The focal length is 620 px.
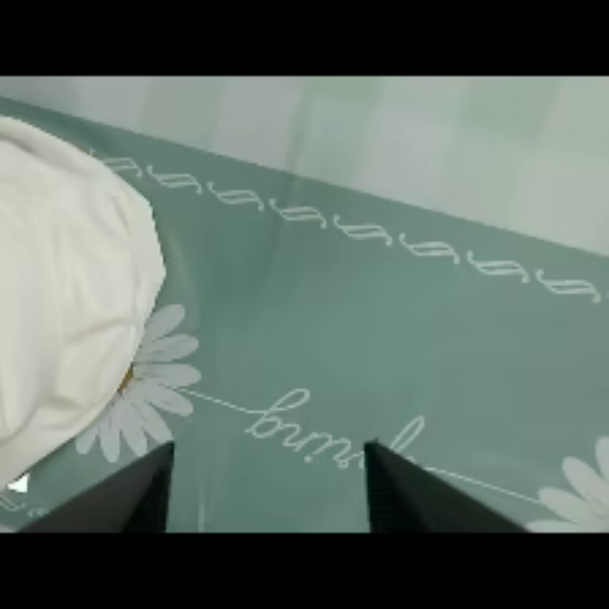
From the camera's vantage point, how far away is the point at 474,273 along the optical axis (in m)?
0.32

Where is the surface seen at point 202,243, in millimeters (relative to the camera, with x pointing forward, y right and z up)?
(348, -34, 54)

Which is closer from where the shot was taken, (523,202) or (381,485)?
(381,485)

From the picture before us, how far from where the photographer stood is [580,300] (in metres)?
0.31

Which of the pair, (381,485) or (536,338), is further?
(536,338)

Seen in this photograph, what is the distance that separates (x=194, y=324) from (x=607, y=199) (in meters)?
0.22

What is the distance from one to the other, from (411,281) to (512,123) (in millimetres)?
89

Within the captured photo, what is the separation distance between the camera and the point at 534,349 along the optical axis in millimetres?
322

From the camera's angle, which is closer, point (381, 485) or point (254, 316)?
point (381, 485)

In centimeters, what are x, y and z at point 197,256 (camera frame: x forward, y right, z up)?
(35.1, -3.8, 4.6)

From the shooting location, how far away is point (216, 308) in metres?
0.35

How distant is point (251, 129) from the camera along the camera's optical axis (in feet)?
1.08

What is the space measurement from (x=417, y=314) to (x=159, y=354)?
150 mm

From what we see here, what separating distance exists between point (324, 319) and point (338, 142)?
0.09m

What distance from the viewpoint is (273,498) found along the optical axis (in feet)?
1.22

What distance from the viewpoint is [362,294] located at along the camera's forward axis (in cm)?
33.5

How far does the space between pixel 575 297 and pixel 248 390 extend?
178mm

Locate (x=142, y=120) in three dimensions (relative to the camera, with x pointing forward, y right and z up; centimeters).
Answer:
(34.1, -6.6, 11.9)

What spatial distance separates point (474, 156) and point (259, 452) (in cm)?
19.9

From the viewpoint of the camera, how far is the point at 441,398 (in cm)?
33.7

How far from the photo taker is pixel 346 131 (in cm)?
31.9
